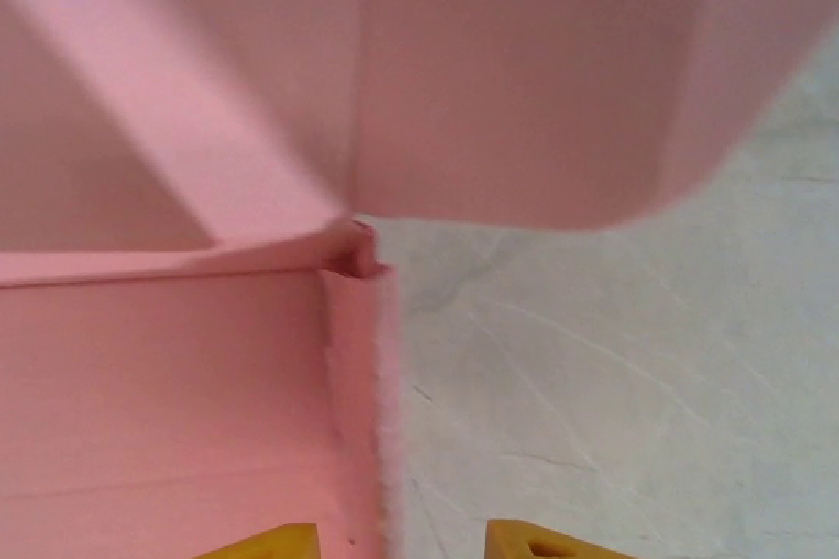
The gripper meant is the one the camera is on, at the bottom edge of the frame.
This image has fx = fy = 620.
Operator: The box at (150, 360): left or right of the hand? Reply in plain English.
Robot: Left, I think.
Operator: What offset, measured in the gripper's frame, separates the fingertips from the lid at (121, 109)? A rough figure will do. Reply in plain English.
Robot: I'd say 54 mm to the left, 57 mm up and 57 mm forward.
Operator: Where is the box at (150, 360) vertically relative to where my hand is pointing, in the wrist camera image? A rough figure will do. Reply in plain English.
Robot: I'd say 10 mm up.
